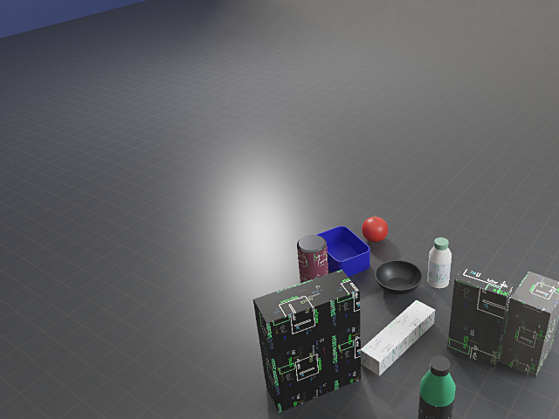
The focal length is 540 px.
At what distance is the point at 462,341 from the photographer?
1.02 m

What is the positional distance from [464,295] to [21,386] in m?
0.87

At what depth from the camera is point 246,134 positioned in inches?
79.20

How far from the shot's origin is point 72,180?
5.961ft

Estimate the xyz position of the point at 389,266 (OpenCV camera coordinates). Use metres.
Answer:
(0.257, 0.133, 1.245)

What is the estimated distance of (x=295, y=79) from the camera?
2495mm

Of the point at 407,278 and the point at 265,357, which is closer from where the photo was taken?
the point at 265,357

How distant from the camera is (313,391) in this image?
971 mm

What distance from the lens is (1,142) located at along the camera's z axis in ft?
7.04

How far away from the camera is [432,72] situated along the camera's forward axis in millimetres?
2425

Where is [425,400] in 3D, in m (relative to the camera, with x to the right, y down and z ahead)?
(0.229, 0.298, 0.834)

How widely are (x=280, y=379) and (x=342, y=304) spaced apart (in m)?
0.17

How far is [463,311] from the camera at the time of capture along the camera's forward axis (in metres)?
0.98

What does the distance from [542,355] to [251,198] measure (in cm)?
91.2

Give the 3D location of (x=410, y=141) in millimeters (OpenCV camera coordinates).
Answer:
(451, -234, 1845)

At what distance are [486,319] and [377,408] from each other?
251 millimetres

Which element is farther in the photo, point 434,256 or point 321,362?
point 434,256

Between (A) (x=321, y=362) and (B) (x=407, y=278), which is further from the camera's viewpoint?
(B) (x=407, y=278)

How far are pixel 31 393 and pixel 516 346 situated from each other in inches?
36.22

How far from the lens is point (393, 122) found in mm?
1994

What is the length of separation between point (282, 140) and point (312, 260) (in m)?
0.85
